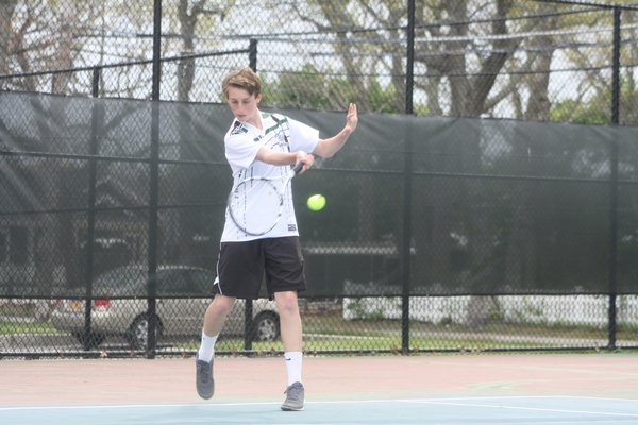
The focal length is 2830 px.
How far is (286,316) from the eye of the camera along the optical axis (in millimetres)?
14703

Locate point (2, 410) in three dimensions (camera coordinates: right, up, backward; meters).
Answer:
(-1.56, -0.98, -13.98)

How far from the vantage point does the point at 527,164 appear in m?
24.7

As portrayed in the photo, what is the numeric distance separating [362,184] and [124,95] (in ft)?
8.14

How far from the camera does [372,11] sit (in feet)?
136

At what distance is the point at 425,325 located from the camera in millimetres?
29844

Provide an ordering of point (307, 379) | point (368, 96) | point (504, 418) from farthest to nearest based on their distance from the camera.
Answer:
point (368, 96) > point (307, 379) > point (504, 418)

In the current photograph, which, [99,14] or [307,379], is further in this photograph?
[99,14]

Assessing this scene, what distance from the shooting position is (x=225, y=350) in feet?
76.8

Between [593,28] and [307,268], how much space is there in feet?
78.7

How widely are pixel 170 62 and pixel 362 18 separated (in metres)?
18.5

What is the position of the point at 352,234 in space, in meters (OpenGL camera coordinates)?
(0.27, -0.18, -23.20)

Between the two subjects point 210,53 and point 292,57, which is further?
point 292,57

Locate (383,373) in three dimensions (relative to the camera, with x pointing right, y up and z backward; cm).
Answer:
(46, -115, -2019)

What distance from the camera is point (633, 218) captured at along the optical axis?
25.7 meters

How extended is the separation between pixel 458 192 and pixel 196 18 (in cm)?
529

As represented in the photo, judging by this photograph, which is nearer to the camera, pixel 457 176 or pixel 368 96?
pixel 457 176

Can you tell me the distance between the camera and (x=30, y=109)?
69.3 feet

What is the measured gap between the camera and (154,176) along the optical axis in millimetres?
21859

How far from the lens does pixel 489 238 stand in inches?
957

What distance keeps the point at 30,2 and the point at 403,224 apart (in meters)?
3.71

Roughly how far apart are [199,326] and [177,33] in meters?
4.92

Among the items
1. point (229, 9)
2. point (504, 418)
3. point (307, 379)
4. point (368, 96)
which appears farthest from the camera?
point (368, 96)
